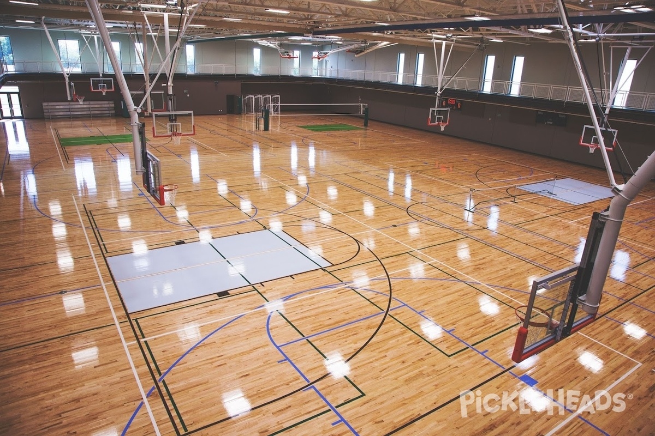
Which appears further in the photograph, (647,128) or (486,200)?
(647,128)

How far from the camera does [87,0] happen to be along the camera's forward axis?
39.3 ft

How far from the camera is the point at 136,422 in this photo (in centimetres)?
650

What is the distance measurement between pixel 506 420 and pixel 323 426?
2878 mm

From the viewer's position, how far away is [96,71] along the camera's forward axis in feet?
121

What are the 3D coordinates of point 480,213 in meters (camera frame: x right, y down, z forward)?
(5.70, -0.17, 16.50)

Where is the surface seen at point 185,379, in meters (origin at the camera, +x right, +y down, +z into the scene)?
(-2.40, 2.73, 7.45)

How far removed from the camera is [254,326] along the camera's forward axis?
9000 mm

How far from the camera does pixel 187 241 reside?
1275 cm

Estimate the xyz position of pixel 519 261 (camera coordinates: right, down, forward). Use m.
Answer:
(5.46, 1.23, 12.53)

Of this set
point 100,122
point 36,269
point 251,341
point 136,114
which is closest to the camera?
point 251,341

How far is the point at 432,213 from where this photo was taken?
638 inches

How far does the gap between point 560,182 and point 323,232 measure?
1416 centimetres

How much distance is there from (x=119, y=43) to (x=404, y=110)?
2502 centimetres

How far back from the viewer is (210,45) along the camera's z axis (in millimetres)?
42562

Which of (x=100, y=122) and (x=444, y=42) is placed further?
(x=100, y=122)

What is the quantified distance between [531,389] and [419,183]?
13.4 m

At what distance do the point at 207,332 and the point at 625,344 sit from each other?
333 inches

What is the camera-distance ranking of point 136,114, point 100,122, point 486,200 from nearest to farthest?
point 136,114
point 486,200
point 100,122

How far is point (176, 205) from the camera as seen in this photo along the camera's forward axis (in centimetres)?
1577

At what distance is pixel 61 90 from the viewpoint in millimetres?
34156

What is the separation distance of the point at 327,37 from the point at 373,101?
6.82 metres

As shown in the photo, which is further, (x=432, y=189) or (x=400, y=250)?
(x=432, y=189)
